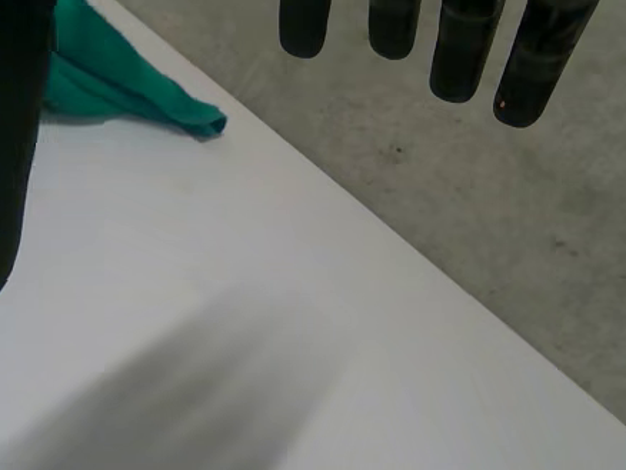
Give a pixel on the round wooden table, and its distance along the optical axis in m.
This photo doesn't show any round wooden table.

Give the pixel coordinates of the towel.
[117, 77]

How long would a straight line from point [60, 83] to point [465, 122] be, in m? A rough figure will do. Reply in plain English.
The straight-line distance between point [60, 83] and point [465, 122] is 0.41 meters.

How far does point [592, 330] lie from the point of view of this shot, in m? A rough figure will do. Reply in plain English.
The distance between the lens and point [592, 330] is 0.63 meters.

